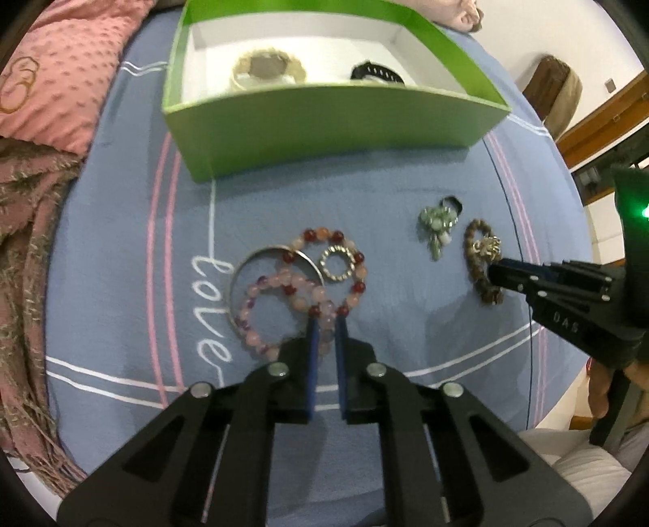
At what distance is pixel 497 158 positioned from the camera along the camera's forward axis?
235mm

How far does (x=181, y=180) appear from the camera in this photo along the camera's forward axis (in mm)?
150

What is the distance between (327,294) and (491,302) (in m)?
0.148

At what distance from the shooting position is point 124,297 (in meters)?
0.124

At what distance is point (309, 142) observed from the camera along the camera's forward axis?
0.152 metres

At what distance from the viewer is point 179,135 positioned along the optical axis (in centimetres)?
10.1

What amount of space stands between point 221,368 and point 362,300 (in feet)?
0.325

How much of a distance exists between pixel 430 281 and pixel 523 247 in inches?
5.78

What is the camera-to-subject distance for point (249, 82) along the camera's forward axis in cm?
17.7

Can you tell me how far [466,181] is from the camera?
20.8 cm

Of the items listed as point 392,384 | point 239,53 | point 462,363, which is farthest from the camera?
point 239,53

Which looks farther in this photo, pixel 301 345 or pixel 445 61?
pixel 445 61

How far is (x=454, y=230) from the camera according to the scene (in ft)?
0.621

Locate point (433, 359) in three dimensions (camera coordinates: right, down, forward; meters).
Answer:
(0.080, 0.073, 0.159)

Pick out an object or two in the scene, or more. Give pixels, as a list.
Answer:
- black band [377,73]
- small silver ring [339,264]
- pink pillow [53,81]
- silver bangle [239,276]
- red-and-orange bead bracelet [357,284]
- pink bead bracelet [260,300]

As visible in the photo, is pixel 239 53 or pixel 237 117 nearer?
pixel 237 117

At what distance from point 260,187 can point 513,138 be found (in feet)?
1.218

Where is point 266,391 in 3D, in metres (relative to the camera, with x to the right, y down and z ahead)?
(-0.018, 0.041, 0.067)
